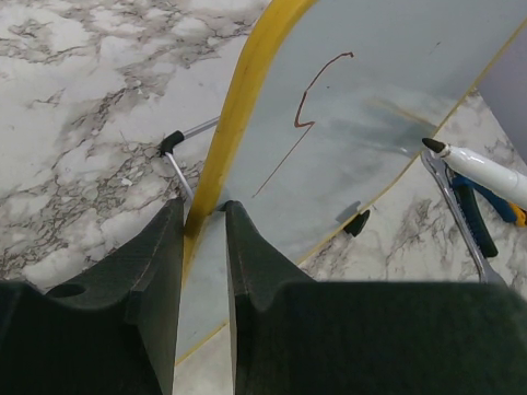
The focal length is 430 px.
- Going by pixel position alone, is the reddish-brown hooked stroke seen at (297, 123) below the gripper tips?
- no
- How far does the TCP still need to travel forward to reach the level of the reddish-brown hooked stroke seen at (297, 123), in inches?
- 0.7 in
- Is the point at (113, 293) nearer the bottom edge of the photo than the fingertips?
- yes
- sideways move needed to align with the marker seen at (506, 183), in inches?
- right: 3.8 in
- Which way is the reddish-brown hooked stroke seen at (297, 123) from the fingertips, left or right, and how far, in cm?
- right: 3.1 cm
